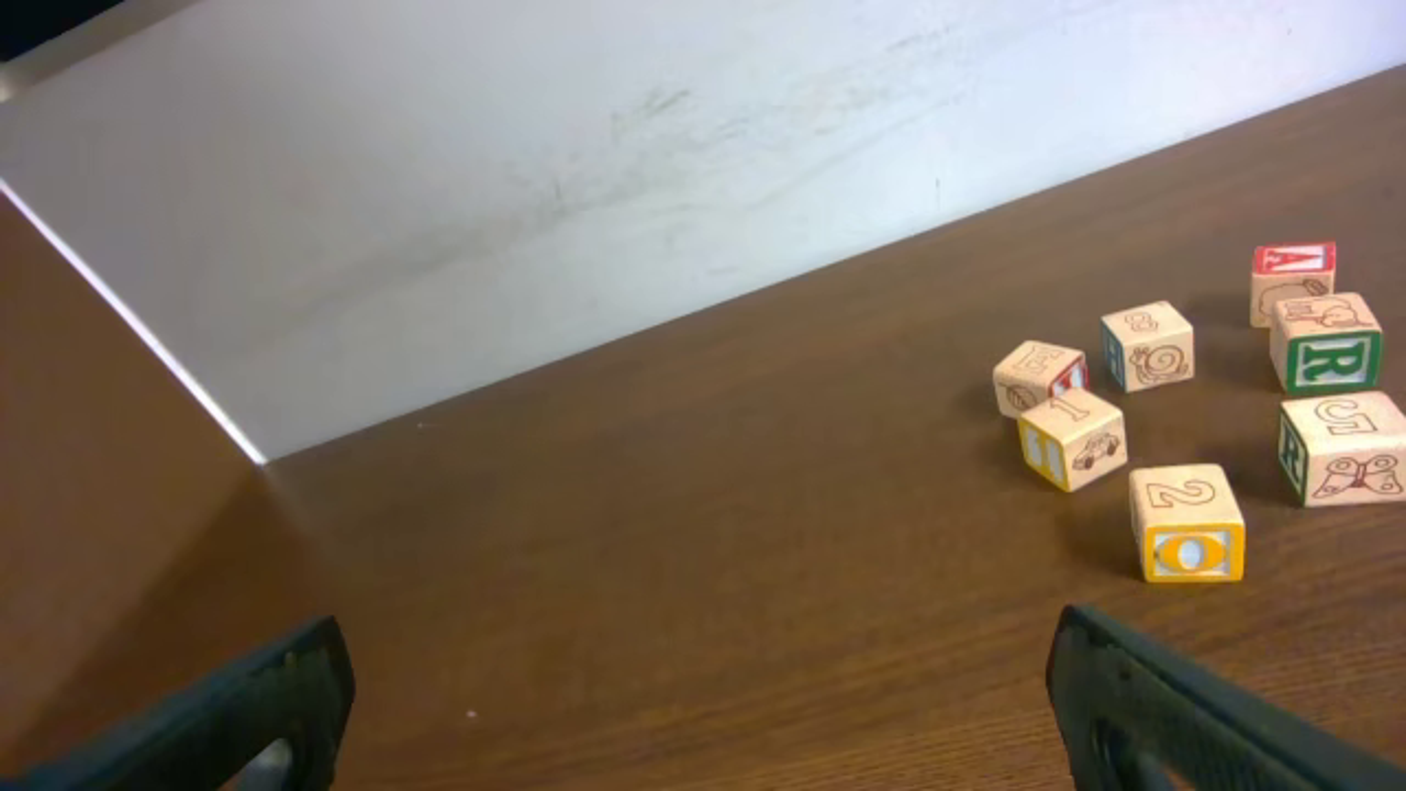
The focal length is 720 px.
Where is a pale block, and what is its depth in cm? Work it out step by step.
Pixel: (1189, 524)
Endpoints: (1187, 466), (1187, 581)
Size in pixels = 581 - 466 = 115 px
Real size: about 4.1 cm
Distance = focal length * real size / size in pixels = 720 * 4.1 / 115 = 25.7 cm
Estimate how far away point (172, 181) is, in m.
0.588
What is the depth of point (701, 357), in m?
0.554
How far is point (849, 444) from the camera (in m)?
0.395
